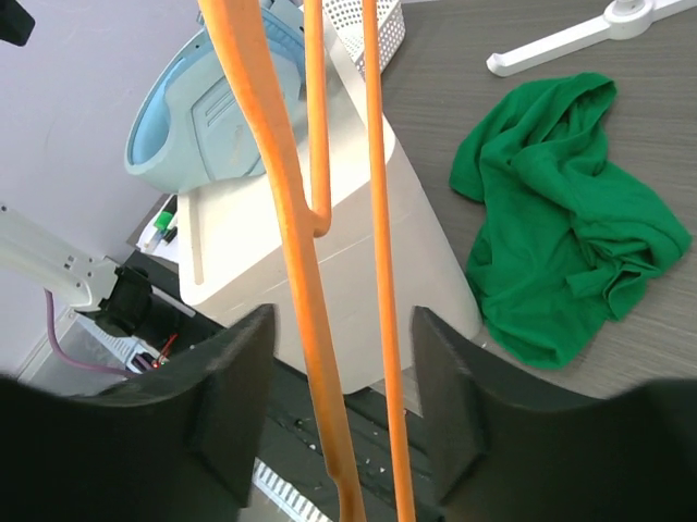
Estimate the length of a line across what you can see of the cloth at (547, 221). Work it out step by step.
True span ≈ 20.0 cm
Endpoints: (467, 262), (635, 178)
Span in pixels = √((635 - 467)² + (262 - 178)²) = 188 px
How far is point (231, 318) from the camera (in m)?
0.328
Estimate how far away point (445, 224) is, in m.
0.554
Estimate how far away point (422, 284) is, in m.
0.359
